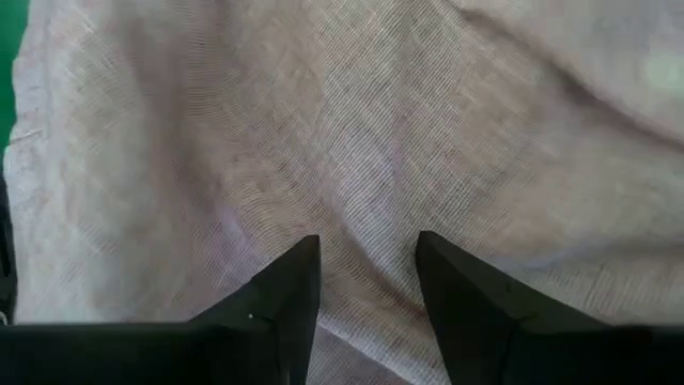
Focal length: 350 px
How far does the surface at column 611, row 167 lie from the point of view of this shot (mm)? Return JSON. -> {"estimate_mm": 96}
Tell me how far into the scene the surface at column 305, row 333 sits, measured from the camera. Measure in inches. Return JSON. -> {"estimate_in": 3}
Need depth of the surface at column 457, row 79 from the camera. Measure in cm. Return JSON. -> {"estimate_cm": 11}
